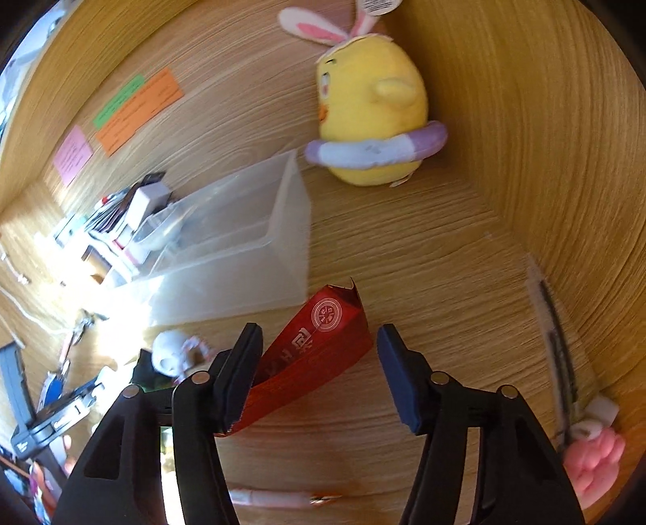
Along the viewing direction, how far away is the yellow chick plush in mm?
186
